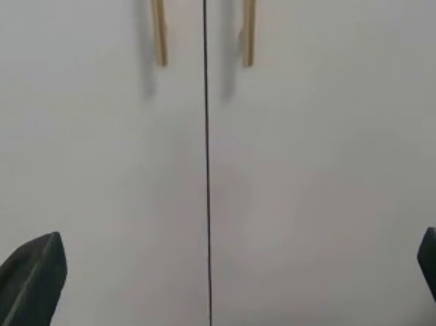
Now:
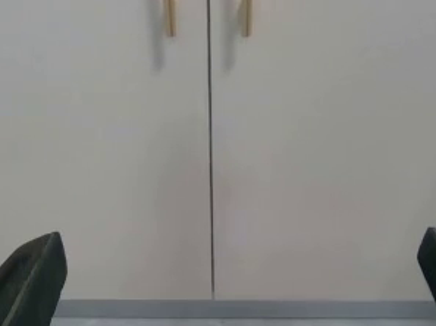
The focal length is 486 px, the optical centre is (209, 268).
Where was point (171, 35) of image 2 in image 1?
[162, 65]
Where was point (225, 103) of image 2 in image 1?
[224, 136]
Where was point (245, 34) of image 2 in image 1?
[248, 63]
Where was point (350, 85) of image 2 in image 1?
[363, 117]
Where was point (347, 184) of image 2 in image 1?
[358, 221]
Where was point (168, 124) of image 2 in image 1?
[160, 158]
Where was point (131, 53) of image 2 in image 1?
[118, 83]
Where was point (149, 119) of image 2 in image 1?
[139, 153]
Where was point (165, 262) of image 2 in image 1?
[159, 300]
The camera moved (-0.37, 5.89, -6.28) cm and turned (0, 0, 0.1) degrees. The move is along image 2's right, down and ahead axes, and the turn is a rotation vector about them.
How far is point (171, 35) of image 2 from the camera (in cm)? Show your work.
In image 1: (162, 65)
Lens distortion: small
Corrected for the turn = (162, 65) rotated by (0, 0, -0.1) degrees = (162, 65)
Parallax in y = 65 - 35 = 30 px
Pixels from centre = 65 - 268 = -203 px
Depth = (focal length * move down - pixels from centre * move ahead) / parallax = (486 * 5.89 - (-203) * (-6.28)) / 30 = (2862.54 - 1274.84) / 30 = 1587.7 / 30 = 52.9 cm
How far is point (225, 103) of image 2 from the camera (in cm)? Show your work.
In image 1: (224, 136)
Lens distortion: small
Corrected for the turn = (224, 136) rotated by (0, 0, -0.1) degrees = (224, 136)
Parallax in y = 136 - 103 = 33 px
Pixels from centre = 136 - 268 = -132 px
Depth = (focal length * move down - pixels from centre * move ahead) / parallax = (486 * 5.89 - (-132) * (-6.28)) / 33 = (2862.54 - 828.96) / 33 = 2033.58 / 33 = 61.6 cm
